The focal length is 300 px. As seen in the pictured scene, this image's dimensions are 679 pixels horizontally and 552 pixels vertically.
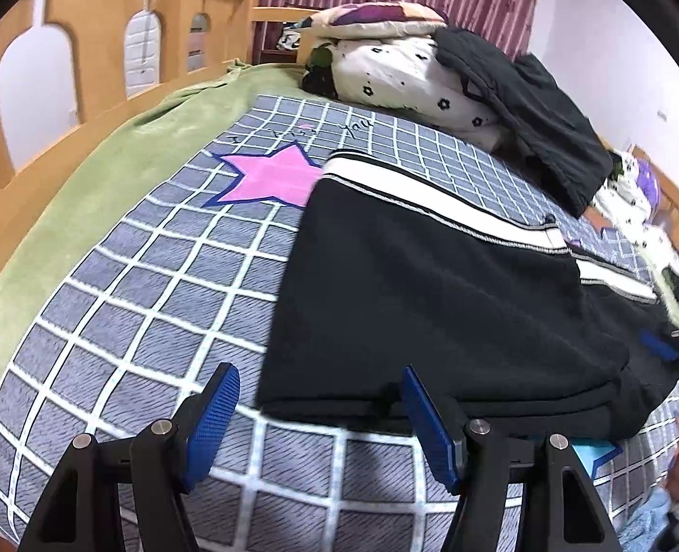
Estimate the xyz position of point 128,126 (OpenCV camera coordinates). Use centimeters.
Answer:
(-31.7, -23.7, 32.4)

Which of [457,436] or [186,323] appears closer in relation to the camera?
[457,436]

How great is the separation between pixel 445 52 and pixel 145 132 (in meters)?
0.560

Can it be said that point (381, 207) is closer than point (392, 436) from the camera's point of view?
No

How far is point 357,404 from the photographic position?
0.134 metres

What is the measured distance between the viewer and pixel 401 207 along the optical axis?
250mm

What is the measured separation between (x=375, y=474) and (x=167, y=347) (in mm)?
129

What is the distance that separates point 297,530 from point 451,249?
0.740 ft

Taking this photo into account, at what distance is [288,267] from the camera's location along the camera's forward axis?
0.634 feet

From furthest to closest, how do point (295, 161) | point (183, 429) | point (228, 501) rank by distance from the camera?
point (295, 161) > point (228, 501) > point (183, 429)

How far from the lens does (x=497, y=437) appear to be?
0.065 meters

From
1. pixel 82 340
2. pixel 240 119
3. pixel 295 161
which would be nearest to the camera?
pixel 82 340

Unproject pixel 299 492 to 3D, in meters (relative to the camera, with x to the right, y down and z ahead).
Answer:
(-0.016, 0.097, 0.107)

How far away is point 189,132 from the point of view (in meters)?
0.358

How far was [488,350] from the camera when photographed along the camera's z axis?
16.6 cm

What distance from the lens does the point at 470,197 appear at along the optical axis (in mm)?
377

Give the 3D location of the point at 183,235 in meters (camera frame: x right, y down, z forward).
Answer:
(-0.123, -0.033, 0.210)

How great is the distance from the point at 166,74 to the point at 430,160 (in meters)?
0.540

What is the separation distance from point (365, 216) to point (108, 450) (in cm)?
22.0

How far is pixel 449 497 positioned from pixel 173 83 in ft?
2.402

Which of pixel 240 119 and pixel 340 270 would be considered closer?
pixel 340 270

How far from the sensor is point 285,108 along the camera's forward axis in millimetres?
451

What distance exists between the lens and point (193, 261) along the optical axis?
19.4cm
